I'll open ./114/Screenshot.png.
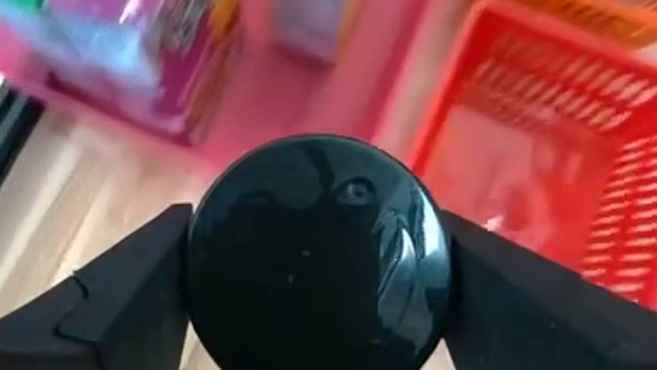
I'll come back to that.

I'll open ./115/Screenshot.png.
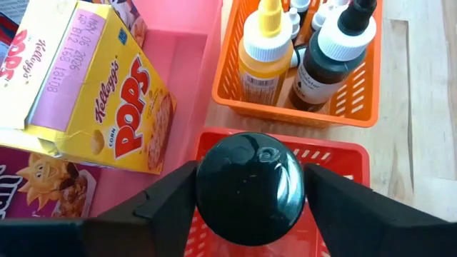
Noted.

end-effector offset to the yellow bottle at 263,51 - 8 mm to the right / 53 mm up / 40 mm forward
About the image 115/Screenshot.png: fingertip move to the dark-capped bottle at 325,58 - 47 mm to the right / 49 mm up / 50 mm forward
